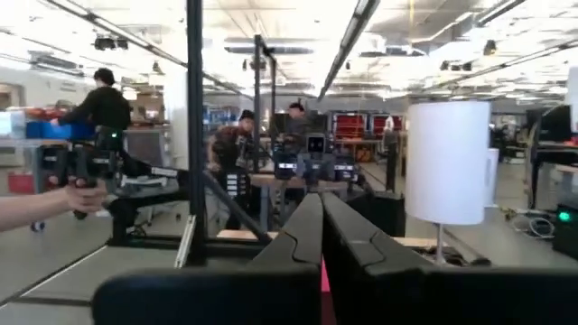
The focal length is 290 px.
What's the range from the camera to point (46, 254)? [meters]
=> roughly 2.597 meters
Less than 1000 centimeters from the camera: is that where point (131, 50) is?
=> yes
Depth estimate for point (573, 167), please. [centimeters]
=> roughly 282.9 centimeters
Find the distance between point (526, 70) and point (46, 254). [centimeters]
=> roughly 654.0 centimeters
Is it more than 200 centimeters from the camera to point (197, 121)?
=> no
